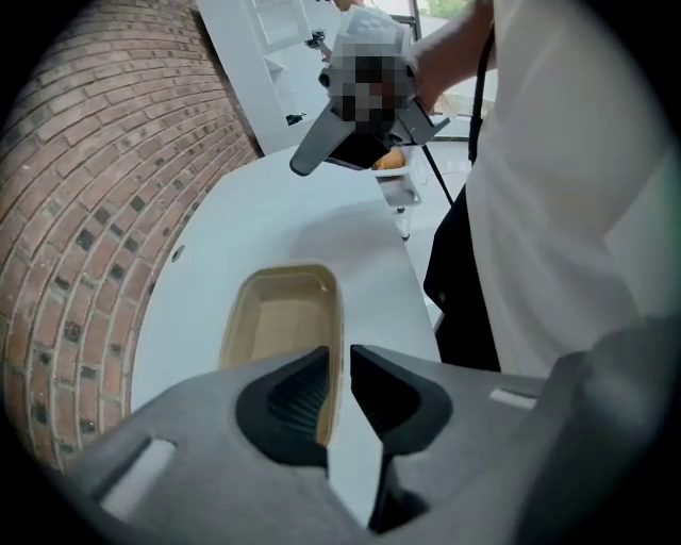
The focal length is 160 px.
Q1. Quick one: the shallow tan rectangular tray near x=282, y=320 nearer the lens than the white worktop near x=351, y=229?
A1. yep

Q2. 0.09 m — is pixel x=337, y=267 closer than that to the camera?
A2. nope

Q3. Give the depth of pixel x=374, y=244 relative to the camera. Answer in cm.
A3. It's 22 cm away.

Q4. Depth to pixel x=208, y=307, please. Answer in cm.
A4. Approximately 21 cm.

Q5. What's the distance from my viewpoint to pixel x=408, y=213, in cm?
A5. The depth is 121 cm.

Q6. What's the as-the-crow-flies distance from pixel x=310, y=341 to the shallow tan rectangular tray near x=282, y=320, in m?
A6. Around 0.04 m.

